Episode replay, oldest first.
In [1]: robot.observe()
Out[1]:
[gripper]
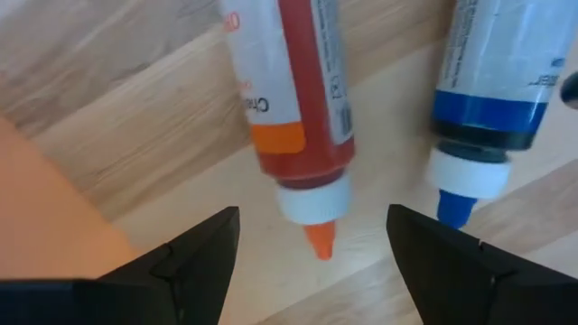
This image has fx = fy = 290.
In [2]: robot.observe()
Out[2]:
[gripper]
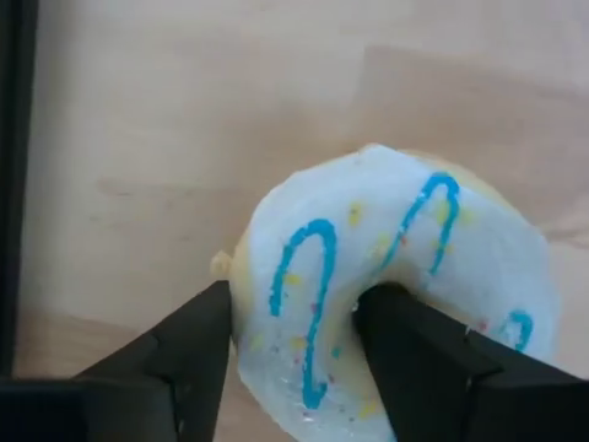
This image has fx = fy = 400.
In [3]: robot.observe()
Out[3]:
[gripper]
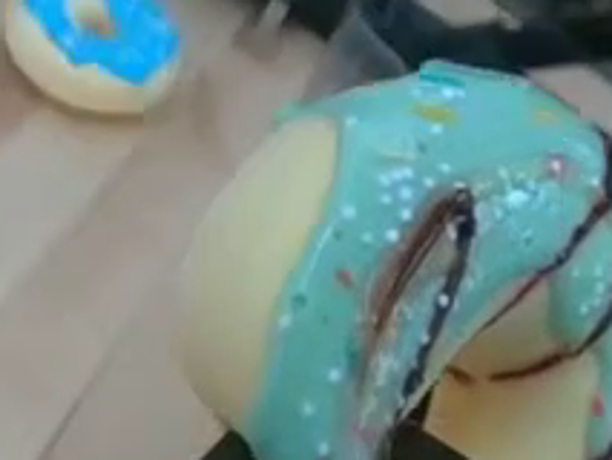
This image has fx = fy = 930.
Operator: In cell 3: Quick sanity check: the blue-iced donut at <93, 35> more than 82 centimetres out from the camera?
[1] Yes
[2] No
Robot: [2]
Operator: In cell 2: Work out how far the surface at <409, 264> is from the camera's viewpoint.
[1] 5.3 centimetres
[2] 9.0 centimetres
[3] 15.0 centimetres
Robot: [2]
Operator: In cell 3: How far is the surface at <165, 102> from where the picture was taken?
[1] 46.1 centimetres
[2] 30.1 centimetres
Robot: [1]
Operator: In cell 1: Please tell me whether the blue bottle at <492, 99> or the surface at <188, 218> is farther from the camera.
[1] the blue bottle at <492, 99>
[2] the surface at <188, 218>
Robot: [2]
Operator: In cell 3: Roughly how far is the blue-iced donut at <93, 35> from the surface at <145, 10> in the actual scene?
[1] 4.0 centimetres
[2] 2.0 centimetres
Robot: [1]
